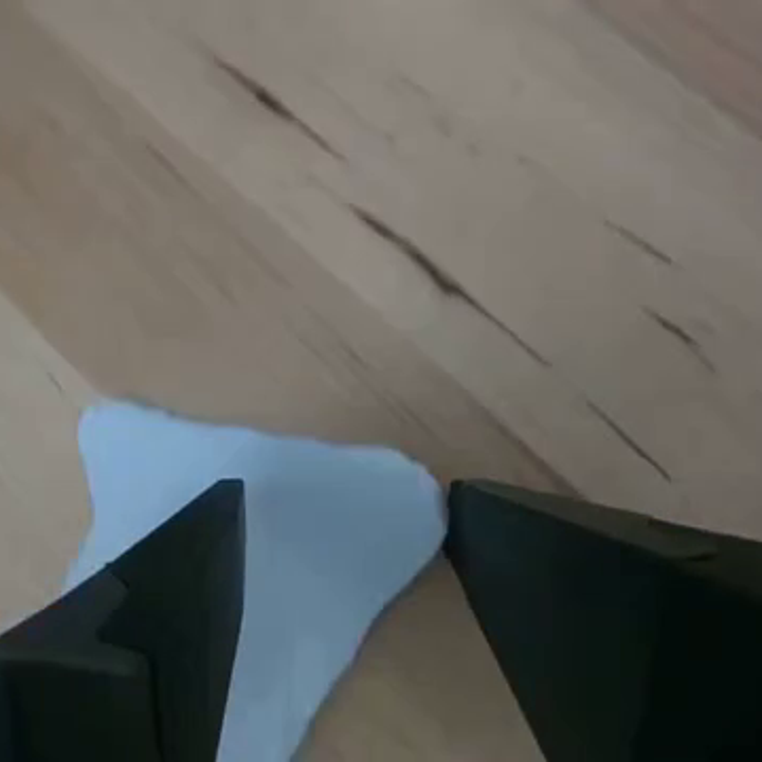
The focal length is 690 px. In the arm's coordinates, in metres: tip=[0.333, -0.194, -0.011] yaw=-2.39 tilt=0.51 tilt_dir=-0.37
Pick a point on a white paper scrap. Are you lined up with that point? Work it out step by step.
White paper scrap: at (314, 530)
Where the gripper would land: (350, 501)
Offset right in the picture ~ -0.005 m
Offset up in the picture ~ -0.004 m
Picture right, in the arm's axes = (cos(yaw), sin(yaw)) = (cos(-2.39), sin(-2.39)) = (-0.731, -0.683)
Picture up, in the arm's axes = (-sin(yaw), cos(yaw)) = (0.683, -0.731)
Move = offset right * picture right + offset up * picture up = -0.005 * (-0.731, -0.683) + (-0.004) * (0.683, -0.731) = (0.001, 0.006) m
Goal = tip + move = (0.333, -0.194) + (0.001, 0.006) = (0.334, -0.188) m
Distance to move = sqrt(0.001**2 + 0.006**2) = 0.006 m
Lined up (within 0.02 m)? 0.006 < 0.02, so yes
